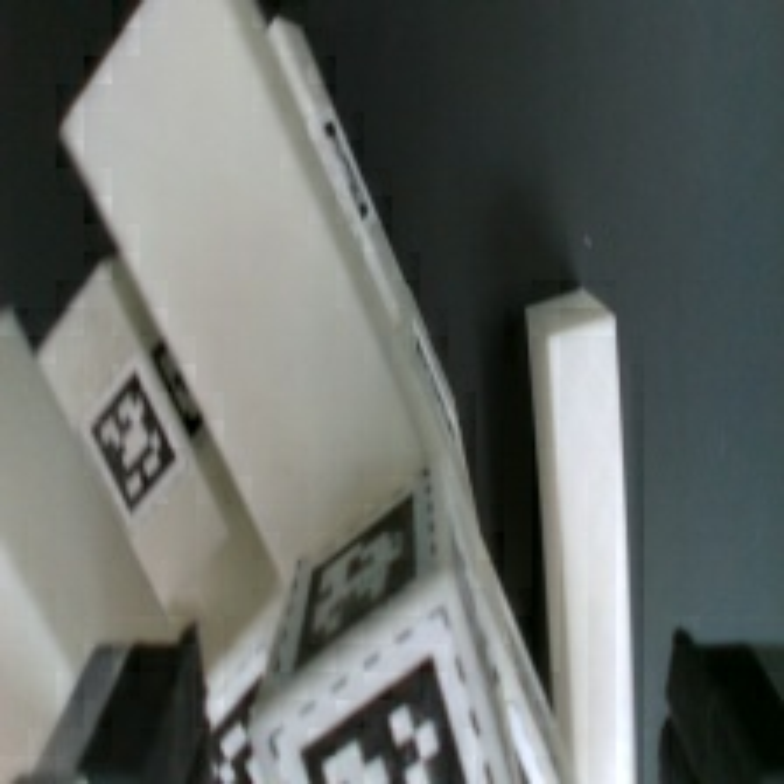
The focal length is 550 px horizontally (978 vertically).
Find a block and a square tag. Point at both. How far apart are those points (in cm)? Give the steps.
Block: at (379, 670), depth ≈ 7.3 cm
Square tag: at (407, 733), depth ≈ 7.4 cm
Offset across the image ≈ 0.6 cm
Depth offset = 7.4 − 7.3 = 0.1 cm
Total distance = √(offset across the image² + depth offset²) = √(0.6² + 0.1²) = 0.6 cm
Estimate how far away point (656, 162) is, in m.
0.191
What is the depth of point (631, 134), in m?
0.190
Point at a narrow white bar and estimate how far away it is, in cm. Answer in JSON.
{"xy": [572, 344], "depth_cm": 16.8}
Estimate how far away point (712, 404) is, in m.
0.204
